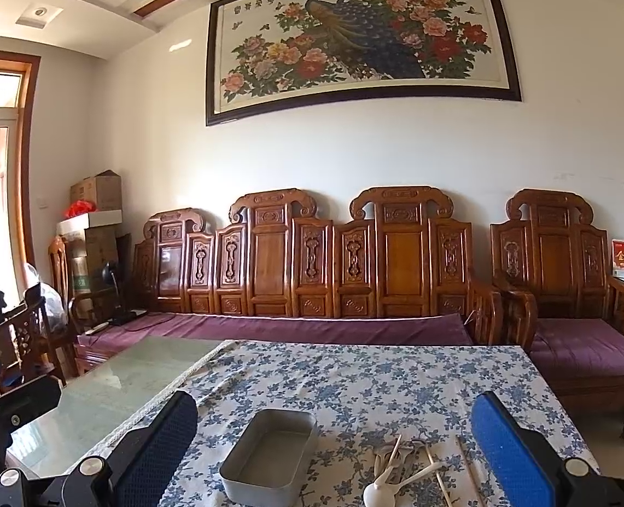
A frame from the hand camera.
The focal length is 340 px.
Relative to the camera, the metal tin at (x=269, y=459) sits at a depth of 0.52m.
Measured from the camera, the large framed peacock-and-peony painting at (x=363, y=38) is 1.62m away.
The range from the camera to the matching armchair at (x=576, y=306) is 1.31m.
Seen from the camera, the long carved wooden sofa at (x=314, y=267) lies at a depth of 1.76m.
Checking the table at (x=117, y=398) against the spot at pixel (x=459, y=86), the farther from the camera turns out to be the spot at pixel (x=459, y=86).
